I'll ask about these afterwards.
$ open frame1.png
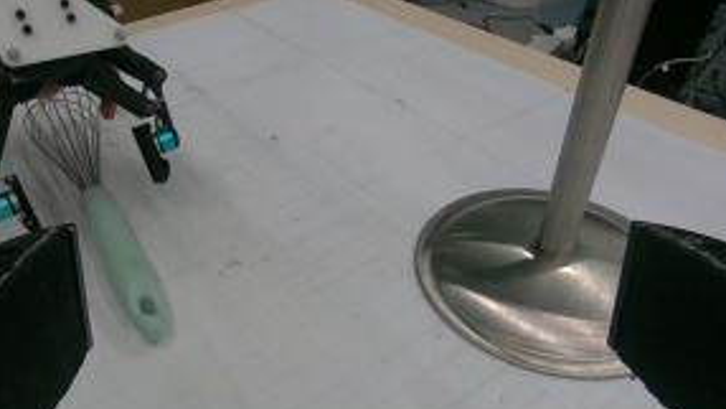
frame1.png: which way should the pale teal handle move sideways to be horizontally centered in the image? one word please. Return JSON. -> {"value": "right"}
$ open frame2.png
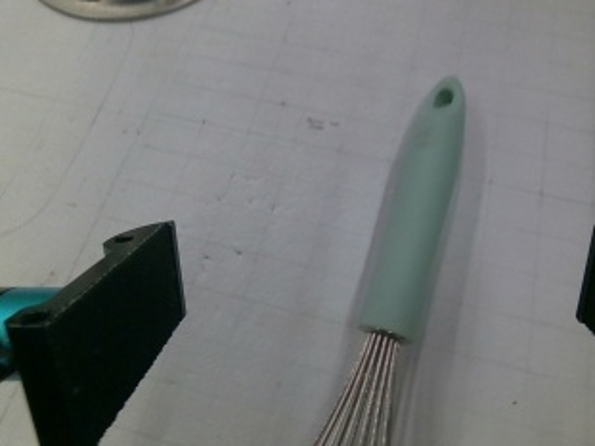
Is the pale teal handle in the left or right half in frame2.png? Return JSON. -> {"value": "right"}
